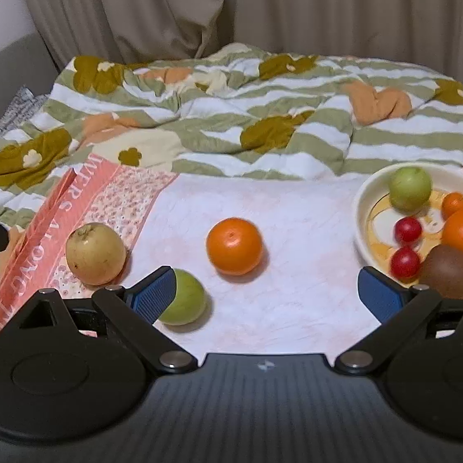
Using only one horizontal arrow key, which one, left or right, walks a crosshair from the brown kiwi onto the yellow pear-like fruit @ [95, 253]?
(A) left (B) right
A
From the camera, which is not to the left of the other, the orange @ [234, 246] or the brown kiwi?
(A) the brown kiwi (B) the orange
A
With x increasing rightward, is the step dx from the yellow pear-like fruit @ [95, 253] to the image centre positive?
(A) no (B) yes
B
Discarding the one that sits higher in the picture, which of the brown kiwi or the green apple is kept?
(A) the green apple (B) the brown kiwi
B
